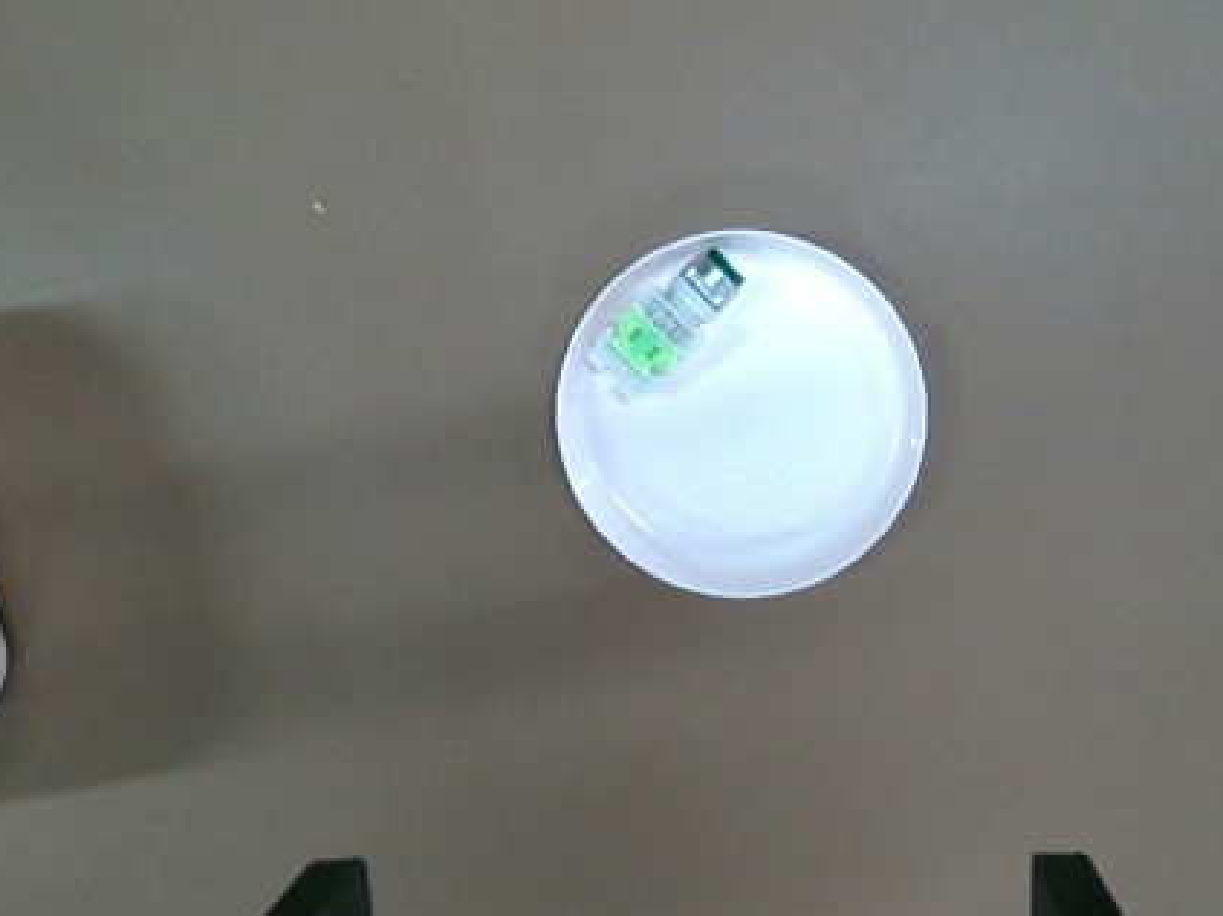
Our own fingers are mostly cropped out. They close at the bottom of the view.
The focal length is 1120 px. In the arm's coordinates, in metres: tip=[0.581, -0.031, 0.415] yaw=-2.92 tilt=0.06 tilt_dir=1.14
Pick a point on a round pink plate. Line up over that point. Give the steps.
Round pink plate: at (784, 466)
Where the gripper would land: (776, 451)
Offset right in the picture: about 0.005 m
Offset up in the picture: about -0.007 m
Picture right, in the arm's axes = (cos(yaw), sin(yaw)) = (cos(-2.92), sin(-2.92)) = (-0.976, -0.220)
Picture up, in the arm's axes = (-sin(yaw), cos(yaw)) = (0.220, -0.976)
Move = offset right * picture right + offset up * picture up = 0.005 * (-0.976, -0.220) + (-0.007) * (0.220, -0.976) = (-0.006, 0.006) m
New position = tip + move = (0.581, -0.031) + (-0.006, 0.006) = (0.575, -0.025) m
Length of the move = sqrt((-0.006)^2 + 0.006^2) = 0.008 m
Already lined up (within 0.02 m)? 0.008 < 0.02, so yes
